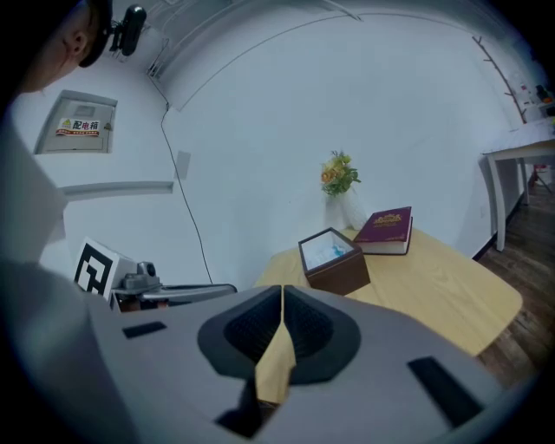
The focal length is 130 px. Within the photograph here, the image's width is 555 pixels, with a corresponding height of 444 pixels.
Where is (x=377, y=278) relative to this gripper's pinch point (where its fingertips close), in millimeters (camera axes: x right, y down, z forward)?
(223, 76, 129)

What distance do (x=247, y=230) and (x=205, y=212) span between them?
0.339 m

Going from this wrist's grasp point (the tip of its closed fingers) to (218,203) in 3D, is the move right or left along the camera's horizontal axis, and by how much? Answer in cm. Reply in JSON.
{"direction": "left", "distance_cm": 37.3}

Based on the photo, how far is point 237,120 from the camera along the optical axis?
2.087ft

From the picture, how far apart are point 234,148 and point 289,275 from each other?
2.326 ft

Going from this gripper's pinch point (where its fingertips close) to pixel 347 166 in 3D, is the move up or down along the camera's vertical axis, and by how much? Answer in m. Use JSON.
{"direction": "up", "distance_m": 0.256}

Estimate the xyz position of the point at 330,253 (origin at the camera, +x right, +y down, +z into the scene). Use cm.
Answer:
(15.4, 9.9, 37.3)

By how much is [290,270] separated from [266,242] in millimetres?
275

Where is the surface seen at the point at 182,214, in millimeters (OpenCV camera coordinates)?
(-688, -43, 802)

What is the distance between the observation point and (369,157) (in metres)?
0.491

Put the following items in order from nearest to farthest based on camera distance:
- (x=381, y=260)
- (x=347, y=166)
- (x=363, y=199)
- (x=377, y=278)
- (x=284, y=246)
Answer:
(x=377, y=278) < (x=381, y=260) < (x=347, y=166) < (x=363, y=199) < (x=284, y=246)

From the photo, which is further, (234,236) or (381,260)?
(234,236)

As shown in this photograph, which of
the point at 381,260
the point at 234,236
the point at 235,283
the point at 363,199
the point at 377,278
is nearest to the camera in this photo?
the point at 377,278

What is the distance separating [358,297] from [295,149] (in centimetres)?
62.1

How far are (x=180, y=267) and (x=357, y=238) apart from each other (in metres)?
0.980

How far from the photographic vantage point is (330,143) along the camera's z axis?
1.741ft

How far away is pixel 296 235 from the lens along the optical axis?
0.657 m

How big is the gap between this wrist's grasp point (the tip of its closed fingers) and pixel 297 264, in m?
0.401

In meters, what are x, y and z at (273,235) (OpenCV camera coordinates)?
(-0.033, 0.079, 0.691)

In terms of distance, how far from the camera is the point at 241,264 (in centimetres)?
78.8

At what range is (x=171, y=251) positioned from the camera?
687 mm

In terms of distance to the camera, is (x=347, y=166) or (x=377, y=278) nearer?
(x=377, y=278)

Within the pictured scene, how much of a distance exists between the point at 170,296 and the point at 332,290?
10.79 inches

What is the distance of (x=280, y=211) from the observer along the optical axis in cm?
65.8

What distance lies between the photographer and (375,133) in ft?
1.507

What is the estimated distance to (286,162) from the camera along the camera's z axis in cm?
60.7

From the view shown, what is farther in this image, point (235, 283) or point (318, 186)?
point (235, 283)
